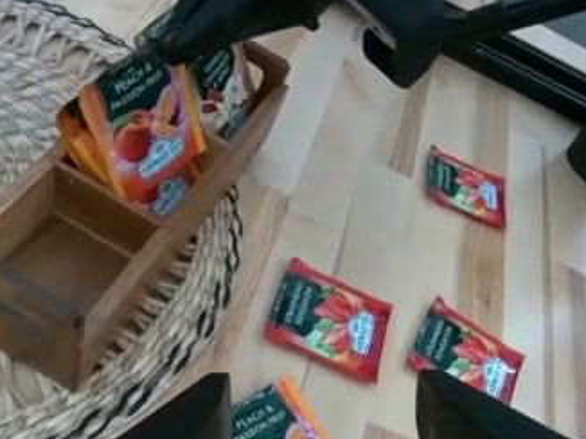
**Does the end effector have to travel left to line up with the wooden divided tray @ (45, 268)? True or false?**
true

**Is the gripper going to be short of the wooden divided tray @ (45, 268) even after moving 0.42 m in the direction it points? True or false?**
false

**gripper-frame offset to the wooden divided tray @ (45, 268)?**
0.133 m left, 0.035 m down and 0.200 m forward

